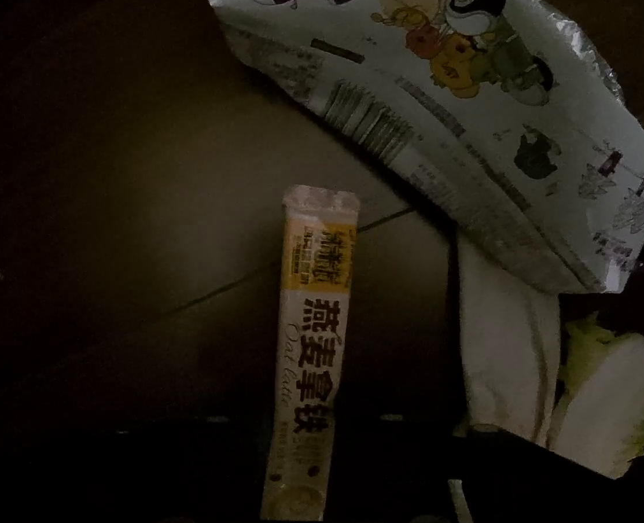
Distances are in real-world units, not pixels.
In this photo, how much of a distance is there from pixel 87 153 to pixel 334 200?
0.298 ft

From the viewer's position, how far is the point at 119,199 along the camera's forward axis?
0.132m

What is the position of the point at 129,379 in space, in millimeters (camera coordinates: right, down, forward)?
(-66, 40, 134)

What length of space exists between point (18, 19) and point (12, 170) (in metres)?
0.068

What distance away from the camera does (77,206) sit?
0.131m

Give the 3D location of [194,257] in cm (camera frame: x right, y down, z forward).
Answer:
(-4.1, -0.2, 13.5)

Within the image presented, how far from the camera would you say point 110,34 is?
0.129 m

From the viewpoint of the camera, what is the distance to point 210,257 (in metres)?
0.135

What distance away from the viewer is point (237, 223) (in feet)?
0.444

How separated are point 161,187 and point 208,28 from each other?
0.195 feet

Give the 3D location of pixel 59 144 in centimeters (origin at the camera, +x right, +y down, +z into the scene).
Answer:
(-9.3, -4.3, 13.0)

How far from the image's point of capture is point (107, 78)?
5.11 inches

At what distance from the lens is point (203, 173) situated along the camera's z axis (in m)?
0.134

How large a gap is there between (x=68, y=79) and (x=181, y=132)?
5.3 centimetres

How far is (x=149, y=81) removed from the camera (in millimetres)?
131

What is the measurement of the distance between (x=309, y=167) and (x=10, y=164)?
0.368ft

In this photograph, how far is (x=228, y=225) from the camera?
0.444 ft
